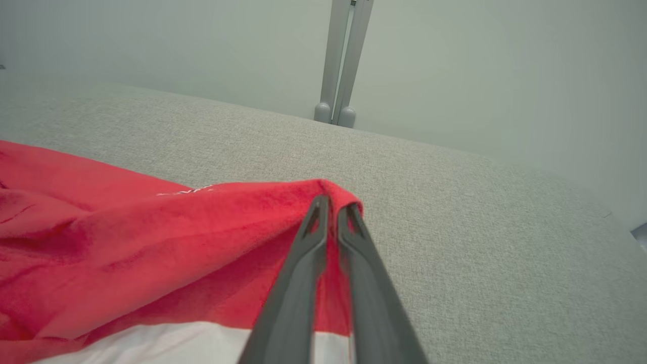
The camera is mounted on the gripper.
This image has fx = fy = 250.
Input: How much farther than pixel 154,285 is pixel 455,243 from the camera?
Output: 9.8 cm.
Input: Check whether the distance from the camera to pixel 300,139 exceeds 10 cm. Yes or no?
Output: Yes.
Input: Estimate the real-world distance between pixel 94,139 and pixel 303,69.
Output: 43.8 cm.
Input: How far back is pixel 145,52 relative to pixel 75,143, as seen by the camera?
Output: 34.7 cm.
Input: Pixel 94,139 and pixel 303,69: which of them is farther from the lens?
Output: Pixel 303,69.
Input: Can you measure pixel 455,243 to pixel 300,139?
Output: 21.4 cm.
